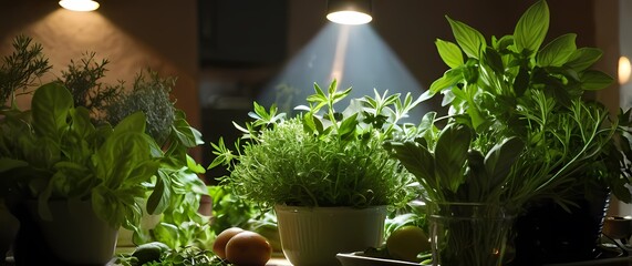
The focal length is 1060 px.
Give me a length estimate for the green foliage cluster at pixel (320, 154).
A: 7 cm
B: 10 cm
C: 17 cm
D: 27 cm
D
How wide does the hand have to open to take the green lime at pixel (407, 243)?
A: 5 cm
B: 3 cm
A
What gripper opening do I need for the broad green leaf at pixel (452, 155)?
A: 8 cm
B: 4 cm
B
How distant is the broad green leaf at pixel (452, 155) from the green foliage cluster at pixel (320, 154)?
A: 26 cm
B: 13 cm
A
